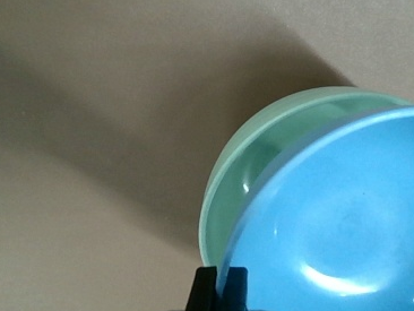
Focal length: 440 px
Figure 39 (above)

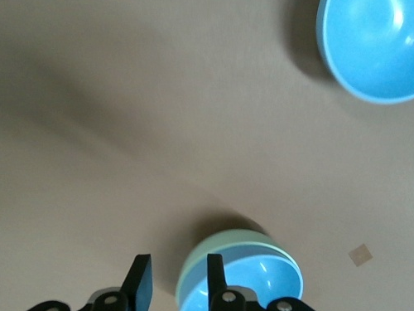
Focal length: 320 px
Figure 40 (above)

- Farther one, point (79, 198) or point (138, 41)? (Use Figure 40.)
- Point (79, 198).
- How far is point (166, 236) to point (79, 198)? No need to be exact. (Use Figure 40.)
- Approximately 105 millimeters.
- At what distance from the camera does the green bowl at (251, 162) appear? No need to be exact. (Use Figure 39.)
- Approximately 226 millimeters.
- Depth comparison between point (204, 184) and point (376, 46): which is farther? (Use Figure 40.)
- Point (204, 184).
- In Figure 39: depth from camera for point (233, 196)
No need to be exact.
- Approximately 219 millimeters.
